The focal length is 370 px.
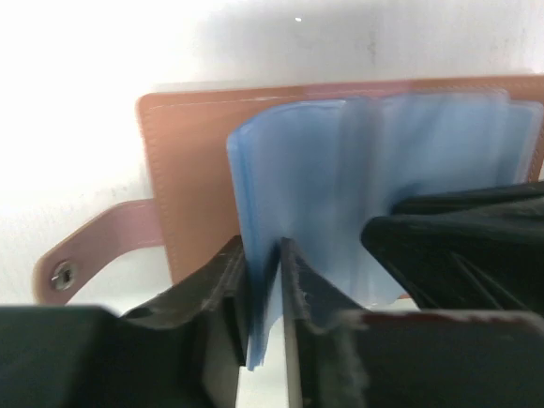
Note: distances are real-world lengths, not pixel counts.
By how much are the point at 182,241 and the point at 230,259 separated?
0.050 m

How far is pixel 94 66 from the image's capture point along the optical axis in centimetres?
12.5

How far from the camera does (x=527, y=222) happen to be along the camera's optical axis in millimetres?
100

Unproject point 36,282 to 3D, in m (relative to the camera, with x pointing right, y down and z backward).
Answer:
(-0.078, 0.026, -0.121)

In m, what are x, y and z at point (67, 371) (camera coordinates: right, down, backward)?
(-0.017, 0.014, -0.031)

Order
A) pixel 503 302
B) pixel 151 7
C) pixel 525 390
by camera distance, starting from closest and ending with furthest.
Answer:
1. pixel 525 390
2. pixel 503 302
3. pixel 151 7

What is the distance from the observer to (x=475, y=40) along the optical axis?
13.2 cm

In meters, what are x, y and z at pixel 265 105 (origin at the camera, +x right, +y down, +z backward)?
(-0.002, -0.036, -0.134)

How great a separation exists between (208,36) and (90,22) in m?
0.038

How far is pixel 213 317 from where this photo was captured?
0.227 feet

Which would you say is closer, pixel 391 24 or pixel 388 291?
pixel 391 24

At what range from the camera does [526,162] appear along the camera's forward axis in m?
0.152

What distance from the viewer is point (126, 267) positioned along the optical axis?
0.526 feet

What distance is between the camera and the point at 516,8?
12.9cm

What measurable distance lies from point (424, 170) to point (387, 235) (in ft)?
0.120

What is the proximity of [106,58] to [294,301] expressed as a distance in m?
0.103

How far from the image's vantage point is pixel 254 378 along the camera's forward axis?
0.197m

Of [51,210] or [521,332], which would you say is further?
[51,210]

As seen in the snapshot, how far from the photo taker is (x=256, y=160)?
0.129 m

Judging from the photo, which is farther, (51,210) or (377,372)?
(51,210)

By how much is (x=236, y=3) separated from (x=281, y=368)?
17.3 centimetres

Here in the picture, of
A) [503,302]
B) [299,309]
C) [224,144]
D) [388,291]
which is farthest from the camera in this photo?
[388,291]

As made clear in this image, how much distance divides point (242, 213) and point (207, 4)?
71 mm
